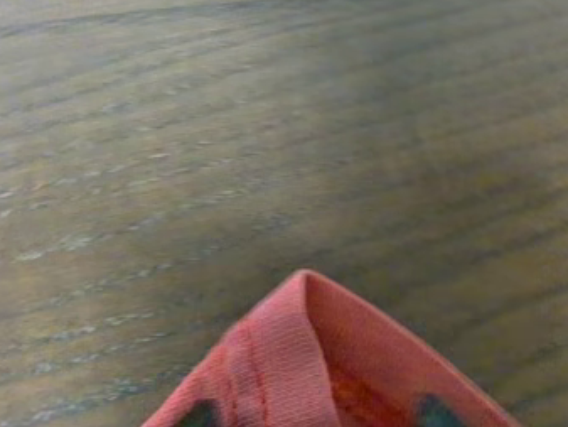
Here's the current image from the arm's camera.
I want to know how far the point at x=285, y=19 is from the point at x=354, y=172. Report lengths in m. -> 0.040m
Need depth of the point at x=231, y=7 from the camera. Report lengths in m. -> 0.126m
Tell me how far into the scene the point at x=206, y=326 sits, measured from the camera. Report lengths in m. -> 0.103m
